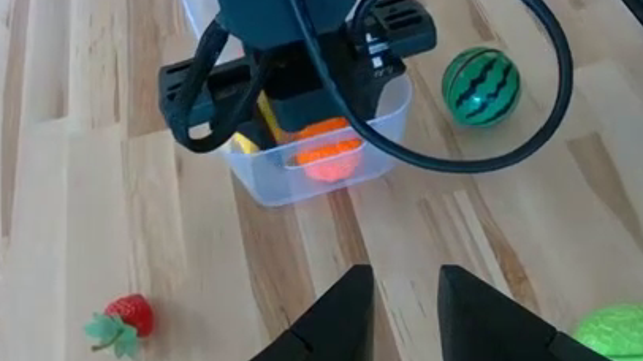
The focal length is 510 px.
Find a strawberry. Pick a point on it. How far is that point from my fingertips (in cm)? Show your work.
Where the fingertips would meet: at (416, 293), depth ≈ 11.0 cm
Strawberry: at (119, 325), depth ≈ 33.1 cm
Forward = object depth - fingertip depth = 33.1 - 11.0 = 22.1 cm
Right of the fingertips ≈ -17.2 cm
Down from the fingertips ≈ 6.0 cm
Distance = √(forward² + right² + down²) = √(22.1² + (-17.2)² + 6.0²) = 28.6 cm
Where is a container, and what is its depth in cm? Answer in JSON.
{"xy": [317, 165], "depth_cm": 36.6}
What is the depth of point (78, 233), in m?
0.400
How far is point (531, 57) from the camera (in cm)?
46.9
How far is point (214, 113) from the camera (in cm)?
28.7
